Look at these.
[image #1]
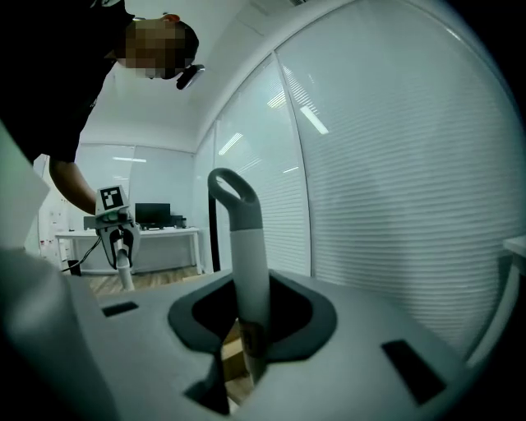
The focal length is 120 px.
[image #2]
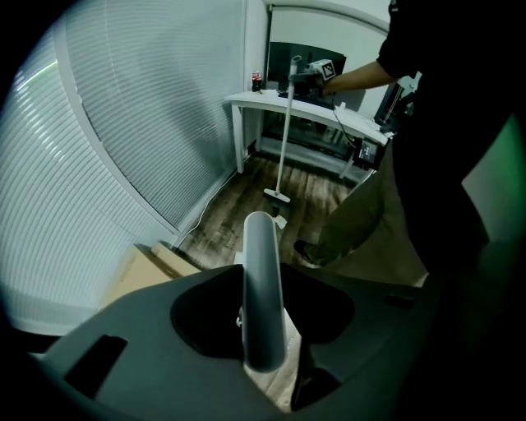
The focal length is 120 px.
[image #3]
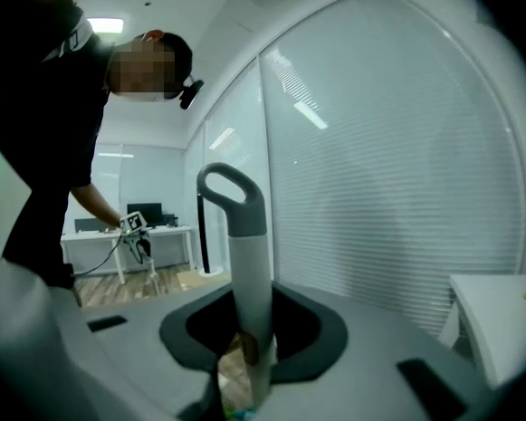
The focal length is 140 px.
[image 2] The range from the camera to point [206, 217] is 0.96 m.
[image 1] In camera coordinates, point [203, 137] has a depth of 1.85 m.
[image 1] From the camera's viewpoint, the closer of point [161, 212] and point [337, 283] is point [337, 283].
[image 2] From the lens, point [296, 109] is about 0.61 m away.
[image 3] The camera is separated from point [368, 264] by 0.43 m.
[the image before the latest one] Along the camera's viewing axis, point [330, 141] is 1.74 m out.
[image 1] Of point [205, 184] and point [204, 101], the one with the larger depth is point [204, 101].
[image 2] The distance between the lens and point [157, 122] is 0.41 m.
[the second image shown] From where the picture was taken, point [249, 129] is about 1.23 m away.
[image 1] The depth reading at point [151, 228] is 1.68 m.
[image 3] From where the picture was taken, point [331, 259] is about 0.55 m away.
